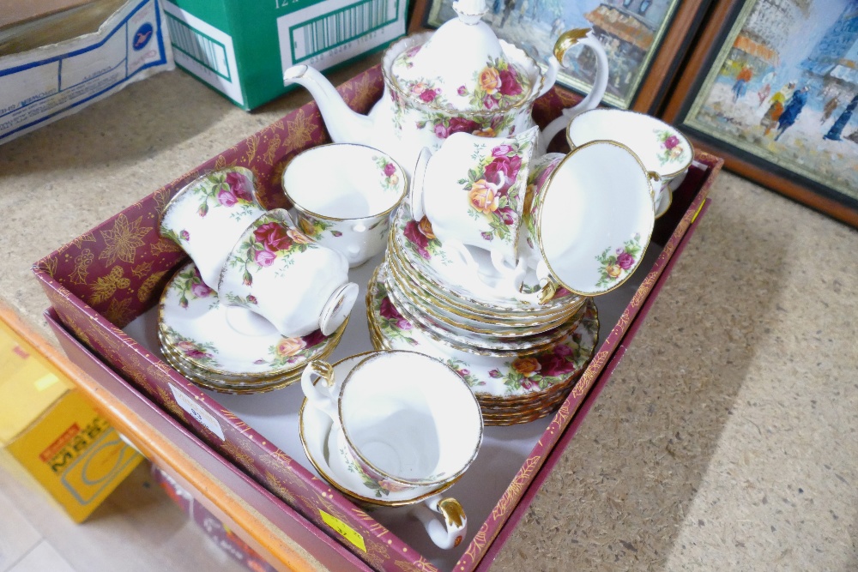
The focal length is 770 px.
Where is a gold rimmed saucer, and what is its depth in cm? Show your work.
Position in the image: (493, 373)
Edges: (370, 327), (574, 382)
Size in the image = sqrt((574 - 370)^2 + (382 - 327)^2) = 211 px
True size ≈ 14.5 cm
Distance from the camera = focal length * true size / size in the image = 770 * 14.5 / 211 = 52.9 cm
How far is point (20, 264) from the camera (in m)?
0.588
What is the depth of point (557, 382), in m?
0.522
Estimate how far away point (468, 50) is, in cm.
55.0
